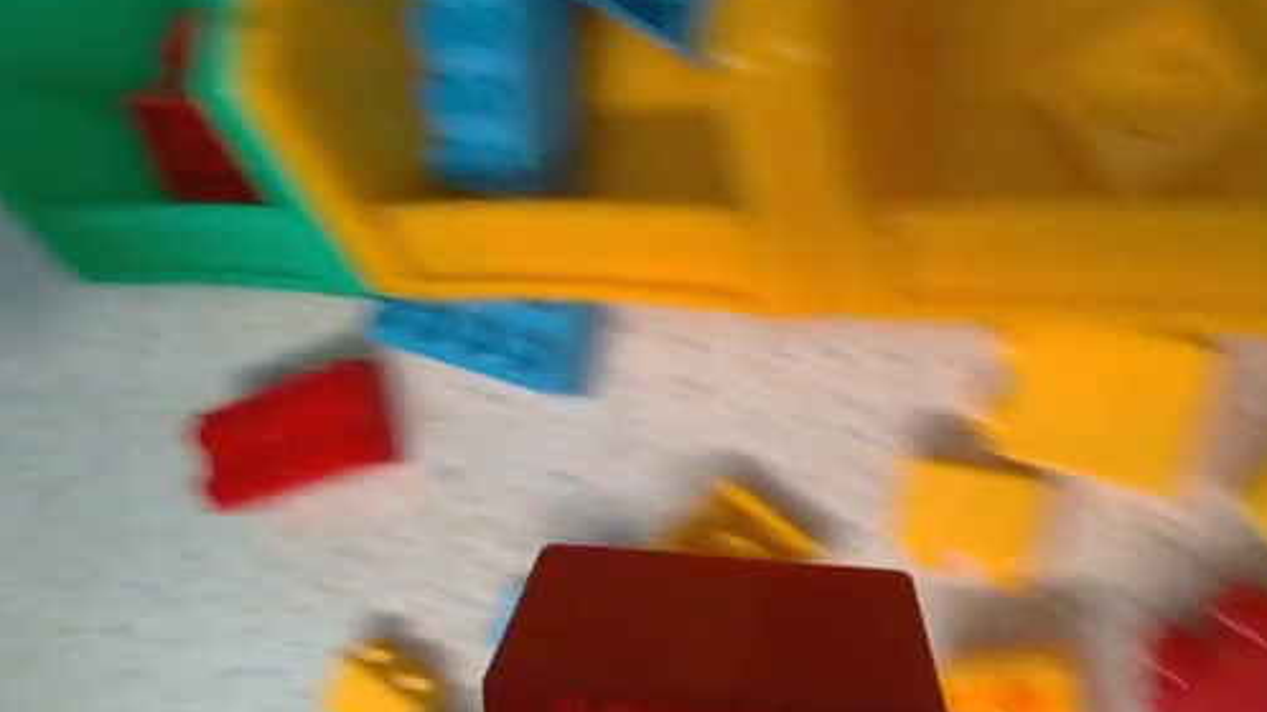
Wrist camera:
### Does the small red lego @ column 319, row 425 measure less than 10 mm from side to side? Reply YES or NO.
NO

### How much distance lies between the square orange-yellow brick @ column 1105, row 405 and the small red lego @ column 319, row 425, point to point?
205 mm

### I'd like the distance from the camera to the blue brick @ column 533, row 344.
250 mm

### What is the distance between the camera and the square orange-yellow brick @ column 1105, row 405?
200 mm

